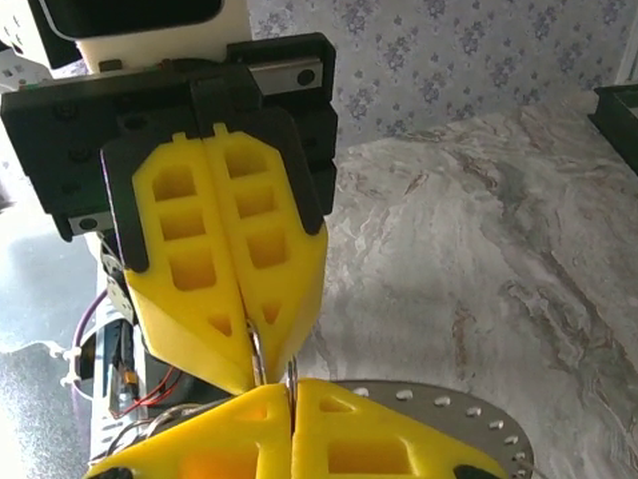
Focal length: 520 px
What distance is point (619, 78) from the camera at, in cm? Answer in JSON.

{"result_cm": 87.0}

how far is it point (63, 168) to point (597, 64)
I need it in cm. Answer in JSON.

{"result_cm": 90.7}

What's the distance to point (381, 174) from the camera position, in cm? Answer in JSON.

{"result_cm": 67.5}

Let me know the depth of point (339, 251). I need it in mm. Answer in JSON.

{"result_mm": 574}

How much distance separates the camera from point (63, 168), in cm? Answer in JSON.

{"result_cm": 15.0}

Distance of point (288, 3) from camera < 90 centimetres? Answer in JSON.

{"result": true}

